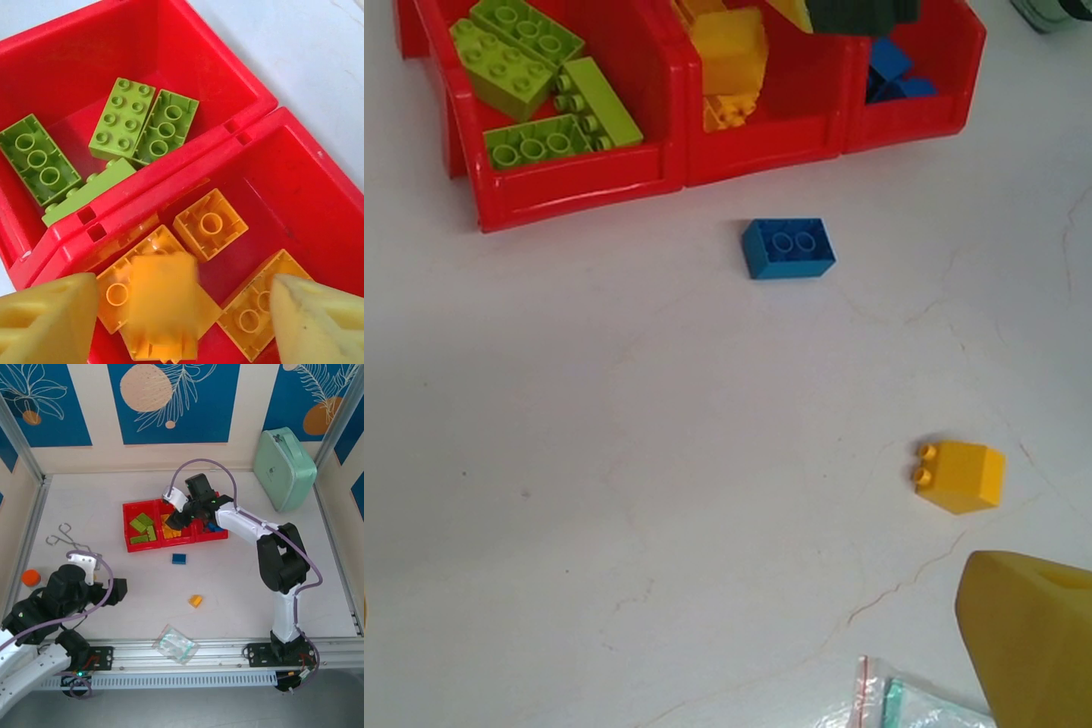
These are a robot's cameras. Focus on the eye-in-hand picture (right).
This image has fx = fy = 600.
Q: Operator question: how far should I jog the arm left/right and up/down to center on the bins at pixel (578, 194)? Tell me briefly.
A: Move 4.0 centimeters left and 1.7 centimeters up to align with the bins at pixel (578, 194).
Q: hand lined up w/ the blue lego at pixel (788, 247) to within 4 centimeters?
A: no
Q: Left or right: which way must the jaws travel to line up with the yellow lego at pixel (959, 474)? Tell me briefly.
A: Right, I think.
